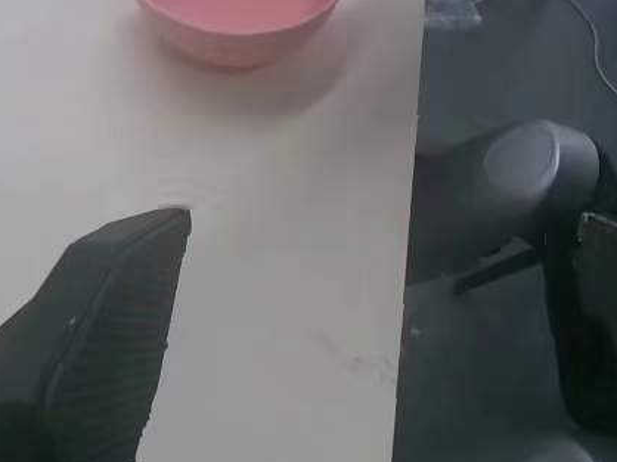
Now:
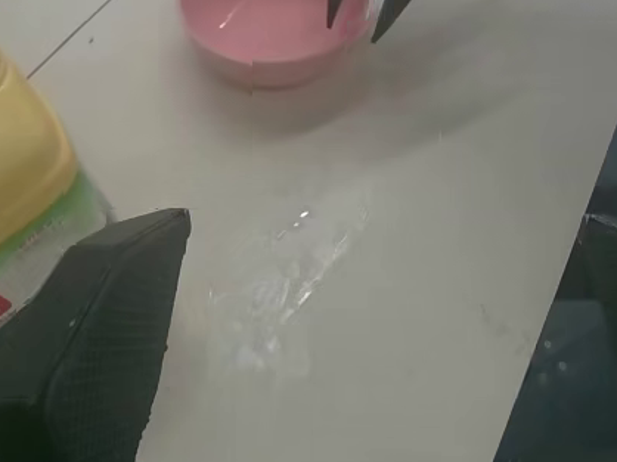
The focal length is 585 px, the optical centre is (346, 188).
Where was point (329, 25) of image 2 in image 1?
moved
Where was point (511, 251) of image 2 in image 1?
[349, 272]
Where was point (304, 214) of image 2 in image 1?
hidden
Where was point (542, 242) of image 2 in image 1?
[380, 252]
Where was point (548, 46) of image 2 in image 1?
[332, 24]
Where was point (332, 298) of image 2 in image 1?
hidden
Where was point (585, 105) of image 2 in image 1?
[386, 84]
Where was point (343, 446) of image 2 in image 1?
out of view
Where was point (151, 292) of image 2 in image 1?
on the gripper
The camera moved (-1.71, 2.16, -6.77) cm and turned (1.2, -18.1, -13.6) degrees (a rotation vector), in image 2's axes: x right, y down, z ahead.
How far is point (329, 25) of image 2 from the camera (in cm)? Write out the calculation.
Same point in image 1: it moved, so can't triangulate
Estimated depth ≈ 40.8 cm
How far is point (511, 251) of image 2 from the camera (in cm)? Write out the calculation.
Same point in image 1: (349, 272)
Lens distortion: small
With the camera's turn undone = (349, 272) rotated by (-1.2, 18.1, 13.6) degrees = (516, 310)
Shift in y = 310 − 251 = 59 px
Pixels from centre = 310 − 188 = 122 px
Depth = (focal length × move down − pixels from centre × move ahead) / shift = (585 × 2.16 − 122 × (-6.77)) / 59 = (1263.6 − (-825.94)) / 59 = 2089.54 / 59 = 35.4 cm
